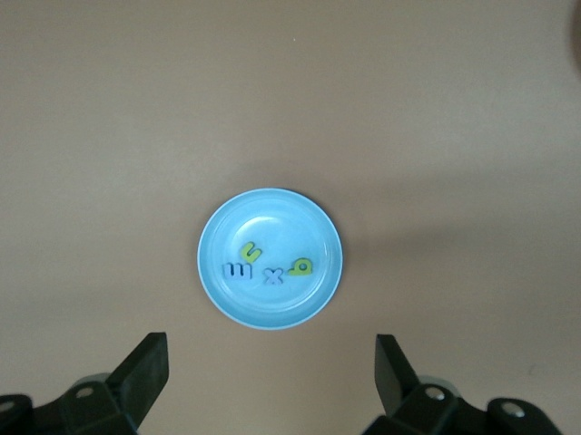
How far is the spot at (241, 373) from where the picture was taken (m)?
0.534m

How far is it from the spot at (356, 263) over to the blue plate at (270, 259) (m)?
0.125m

Camera distance of the blue plate at (270, 259) (m)?
0.506m

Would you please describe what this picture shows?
A blue plate holding four small letter-shaped pieces, two green and two blue, sits on a plain beige surface, with two black gripper fingers visible at the bottom.

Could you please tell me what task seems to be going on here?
Possibly placing or picking up small letters

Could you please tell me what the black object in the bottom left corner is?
A gripper finger

Which one's nearer, the spot at (108, 392) or the spot at (435, 315)?
The spot at (108, 392)

